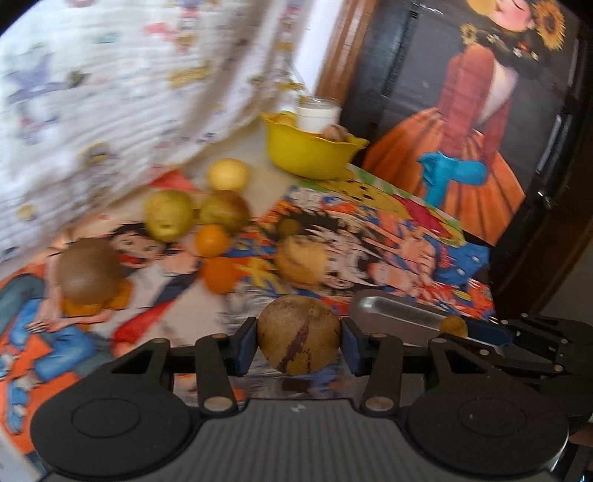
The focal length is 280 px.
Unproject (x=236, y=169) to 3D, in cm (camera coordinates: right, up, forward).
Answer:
(-8.8, 12.3, 36.9)

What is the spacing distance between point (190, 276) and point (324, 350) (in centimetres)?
16.7

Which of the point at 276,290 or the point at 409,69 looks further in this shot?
the point at 409,69

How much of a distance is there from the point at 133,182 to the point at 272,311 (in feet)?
0.761

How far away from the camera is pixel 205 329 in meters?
0.202

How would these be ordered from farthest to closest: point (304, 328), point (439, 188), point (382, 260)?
point (439, 188) > point (382, 260) > point (304, 328)

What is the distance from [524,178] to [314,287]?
93.5 centimetres

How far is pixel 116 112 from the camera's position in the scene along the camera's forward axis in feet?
0.573

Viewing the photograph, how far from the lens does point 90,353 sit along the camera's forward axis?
14.6cm

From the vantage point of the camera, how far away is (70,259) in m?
0.157

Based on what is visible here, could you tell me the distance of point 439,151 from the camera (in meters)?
0.758

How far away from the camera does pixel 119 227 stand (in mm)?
258

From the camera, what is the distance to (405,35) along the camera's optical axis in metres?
0.586

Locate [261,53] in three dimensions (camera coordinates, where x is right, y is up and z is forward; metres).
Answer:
(-0.061, 0.328, 0.351)

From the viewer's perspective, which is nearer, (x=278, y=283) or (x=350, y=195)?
(x=278, y=283)

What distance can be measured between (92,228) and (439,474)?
1.080 feet

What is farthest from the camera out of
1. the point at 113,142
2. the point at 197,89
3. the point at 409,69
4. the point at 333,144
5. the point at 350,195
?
the point at 409,69

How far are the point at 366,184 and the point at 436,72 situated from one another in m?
0.479

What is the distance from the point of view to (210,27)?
211 mm

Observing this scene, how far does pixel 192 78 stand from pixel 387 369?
1.050 feet

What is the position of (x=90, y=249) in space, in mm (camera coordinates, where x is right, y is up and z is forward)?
(-161, 6, 169)

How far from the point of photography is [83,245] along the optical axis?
167 mm

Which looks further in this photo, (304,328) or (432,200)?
(432,200)
